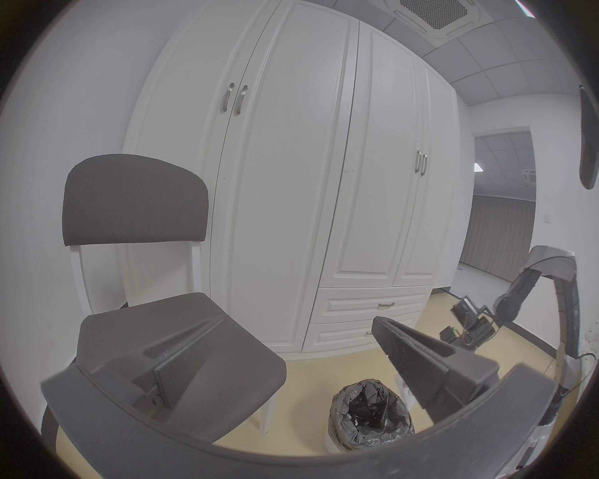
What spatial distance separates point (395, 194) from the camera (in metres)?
0.595

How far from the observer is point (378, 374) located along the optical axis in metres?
0.631

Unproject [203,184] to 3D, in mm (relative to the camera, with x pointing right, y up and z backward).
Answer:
(-274, 161, -412)

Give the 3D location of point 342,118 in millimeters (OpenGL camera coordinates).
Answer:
(156, 435, -479)

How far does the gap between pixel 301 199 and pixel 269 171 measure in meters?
0.138

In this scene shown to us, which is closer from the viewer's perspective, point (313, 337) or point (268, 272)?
point (268, 272)

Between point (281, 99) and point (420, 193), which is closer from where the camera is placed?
point (281, 99)

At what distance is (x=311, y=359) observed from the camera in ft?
2.374

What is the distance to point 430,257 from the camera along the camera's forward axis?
737 millimetres

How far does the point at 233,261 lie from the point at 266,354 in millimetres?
324

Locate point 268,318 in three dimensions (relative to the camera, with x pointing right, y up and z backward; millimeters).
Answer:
(-118, -311, -600)

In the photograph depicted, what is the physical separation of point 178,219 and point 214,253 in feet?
0.560

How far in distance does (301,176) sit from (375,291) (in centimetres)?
59.6

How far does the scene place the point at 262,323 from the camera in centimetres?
60.1

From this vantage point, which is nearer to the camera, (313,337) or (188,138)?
(188,138)

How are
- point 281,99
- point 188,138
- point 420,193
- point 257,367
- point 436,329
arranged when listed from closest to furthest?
point 257,367, point 188,138, point 281,99, point 420,193, point 436,329

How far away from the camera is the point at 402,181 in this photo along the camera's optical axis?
58.8cm

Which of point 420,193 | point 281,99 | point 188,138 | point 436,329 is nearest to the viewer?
point 188,138

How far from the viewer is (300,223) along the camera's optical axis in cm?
53.9

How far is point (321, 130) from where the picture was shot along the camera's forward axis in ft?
1.570

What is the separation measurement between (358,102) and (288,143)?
1.102 ft

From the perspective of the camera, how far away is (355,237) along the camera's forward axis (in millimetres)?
599

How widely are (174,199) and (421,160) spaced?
0.956 m
